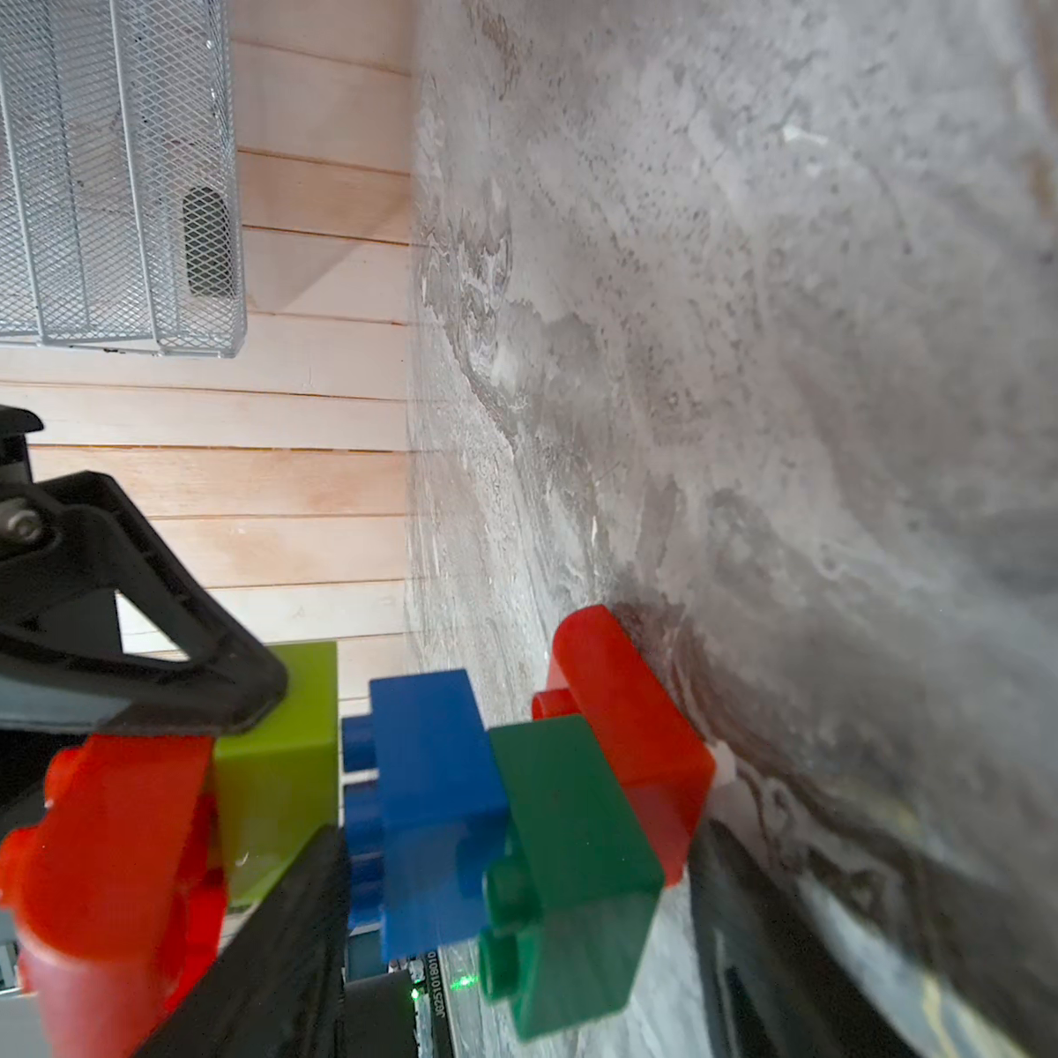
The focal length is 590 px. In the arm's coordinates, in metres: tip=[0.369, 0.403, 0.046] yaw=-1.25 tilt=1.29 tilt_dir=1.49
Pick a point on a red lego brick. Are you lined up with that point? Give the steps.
Red lego brick: at (110, 883)
Where the gripper would land if lowered vertically: (530, 859)
Gap right in the image ≈ 0.006 m (as if seen from straight overhead; perspective puts the point's pixel left of the landing spot)
Gap up in the image ≈ 0.011 m (as if seen from straight overhead; perspective puts the point's pixel below the landing spot)
Image right, in the arm's axes = (cos(yaw), sin(yaw)) = (cos(-1.25), sin(-1.25)) = (0.315, -0.949)
Image up, in the arm's axes = (-sin(yaw), cos(yaw)) = (0.949, 0.315)
Move = gap right · image right + gap up · image up = 0.006 · (0.315, -0.949) + 0.011 · (0.949, 0.315) = (0.012, -0.002) m
New position = tip + move = (0.369, 0.403) + (0.012, -0.002) = (0.381, 0.401) m
Length of the move = √(0.012² + (-0.002)²) = 0.012 m
Lined up (within 0.02 m)? 0.012 < 0.02, so yes
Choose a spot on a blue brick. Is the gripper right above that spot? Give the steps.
Blue brick: at (439, 795)
Where the gripper would land if lowered vertically: (530, 859)
Gap right in the image ≈ 0.001 m
Gap up in the image ≈ 0.013 m
Image right, in the arm's axes = (cos(yaw), sin(yaw)) = (cos(-1.25), sin(-1.25)) = (0.315, -0.949)
Image up, in the arm's axes = (-sin(yaw), cos(yaw)) = (0.949, 0.315)
Move = gap right · image right + gap up · image up = 0.001 · (0.315, -0.949) + 0.013 · (0.949, 0.315) = (0.013, 0.003) m
New position = tip + move = (0.369, 0.403) + (0.013, 0.003) = (0.382, 0.406) m
Length of the move = √(0.013² + 0.003²) = 0.013 m
Lined up (within 0.02 m)? 0.013 < 0.02, so yes
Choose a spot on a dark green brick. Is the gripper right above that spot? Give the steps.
Dark green brick: at (574, 883)
Where the gripper would land if lowered vertically: (530, 859)
Gap right in the image ≈ 0.016 m
Gap up in the image ≈ 0.007 m (as if seen from straight overhead; perspective puts the point's pixel below the landing spot)
Image right, in the arm's axes = (cos(yaw), sin(yaw)) = (cos(-1.25), sin(-1.25)) = (0.315, -0.949)
Image up, in the arm's axes = (-sin(yaw), cos(yaw)) = (0.949, 0.315)
Move = gap right · image right + gap up · image up = 0.016 · (0.315, -0.949) + 0.007 · (0.949, 0.315) = (0.012, -0.013) m
New position = tip + move = (0.369, 0.403) + (0.012, -0.013) = (0.381, 0.390) m
Length of the move = √(0.012² + (-0.013)²) = 0.018 m
Lined up (within 0.02 m)? 0.018 < 0.02, so yes
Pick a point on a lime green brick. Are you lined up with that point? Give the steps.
Lime green brick: at (274, 765)
Where the gripper would land if lowered vertically: (530, 859)
Gap right in the image ≈ -0.010 m
Gap up in the image ≈ 0.016 m
Image right, in the arm's axes = (cos(yaw), sin(yaw)) = (cos(-1.25), sin(-1.25)) = (0.315, -0.949)
Image up, in the arm's axes = (-sin(yaw), cos(yaw)) = (0.949, 0.315)
Move = gap right · image right + gap up · image up = -0.010 · (0.315, -0.949) + 0.016 · (0.949, 0.315) = (0.012, 0.015) m
New position = tip + move = (0.369, 0.403) + (0.012, 0.015) = (0.381, 0.418) m
Length of the move = √(0.012² + 0.015²) = 0.019 m
Lined up (within 0.02 m)? 0.019 < 0.02, so yes
